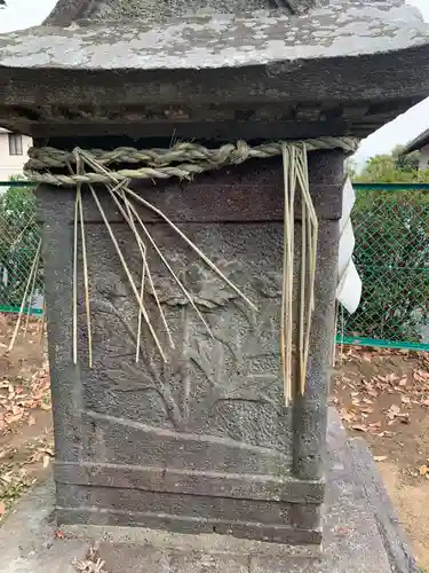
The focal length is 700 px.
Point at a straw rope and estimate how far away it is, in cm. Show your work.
Position in the image: (165, 161)
Edges: (25, 170), (357, 144)
Size in pixels = √((357 - 25)² + (170 - 144)²) = 333 px
Actual size ≈ 48.0 cm
Distance from the camera = focal length · actual size / size in pixels = 700 · 48.0 / 333 = 100.9 cm
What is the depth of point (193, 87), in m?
0.922
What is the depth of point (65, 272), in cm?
110.4
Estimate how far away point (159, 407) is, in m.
1.147
